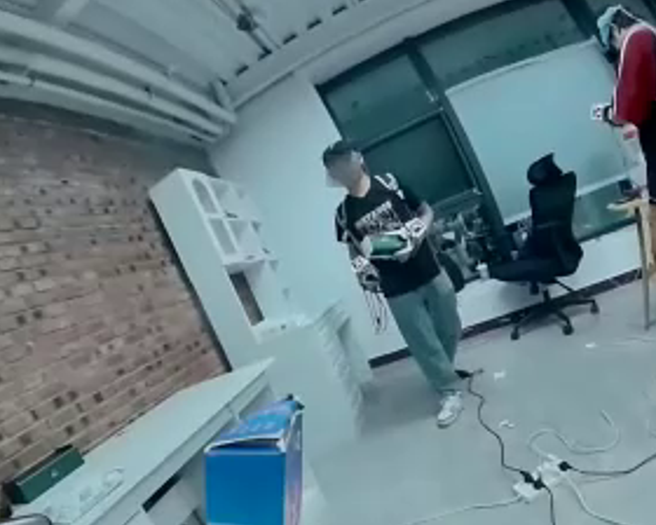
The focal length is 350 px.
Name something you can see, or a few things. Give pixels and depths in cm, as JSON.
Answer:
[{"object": "small box", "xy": [251, 469], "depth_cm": 8.6}]

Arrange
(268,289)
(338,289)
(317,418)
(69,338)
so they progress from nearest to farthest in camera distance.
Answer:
(69,338) < (317,418) < (268,289) < (338,289)

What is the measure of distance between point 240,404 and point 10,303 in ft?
3.38

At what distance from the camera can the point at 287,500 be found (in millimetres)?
86

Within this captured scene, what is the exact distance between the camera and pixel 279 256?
348.8cm

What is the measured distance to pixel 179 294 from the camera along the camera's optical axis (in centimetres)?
217.1

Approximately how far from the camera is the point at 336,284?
340.2cm

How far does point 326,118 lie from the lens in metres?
3.43

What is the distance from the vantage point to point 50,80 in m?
1.66

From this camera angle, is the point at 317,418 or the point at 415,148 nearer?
the point at 317,418

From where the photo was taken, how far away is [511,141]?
3430 millimetres

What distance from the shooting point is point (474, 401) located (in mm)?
1981

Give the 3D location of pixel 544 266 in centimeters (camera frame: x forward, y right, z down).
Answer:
(266.3, 164.8, -4.5)

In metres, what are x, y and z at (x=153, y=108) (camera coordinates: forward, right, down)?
(2.497, -1.236, -1.226)

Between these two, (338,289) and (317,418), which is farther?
(338,289)

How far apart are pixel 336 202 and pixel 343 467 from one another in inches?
92.61

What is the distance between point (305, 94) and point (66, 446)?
11.391 ft

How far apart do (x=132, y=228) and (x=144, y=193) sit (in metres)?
0.41
